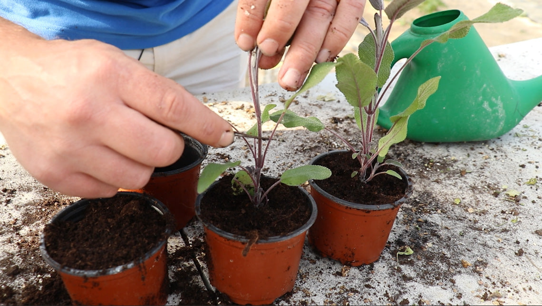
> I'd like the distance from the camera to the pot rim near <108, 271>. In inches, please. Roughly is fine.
21 in
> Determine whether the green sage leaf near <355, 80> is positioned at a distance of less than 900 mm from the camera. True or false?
True
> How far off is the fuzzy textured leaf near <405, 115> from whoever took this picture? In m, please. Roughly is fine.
0.60 m
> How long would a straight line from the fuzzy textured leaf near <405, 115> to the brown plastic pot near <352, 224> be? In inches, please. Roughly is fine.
5 in
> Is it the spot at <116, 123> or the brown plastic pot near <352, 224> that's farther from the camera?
The brown plastic pot near <352, 224>
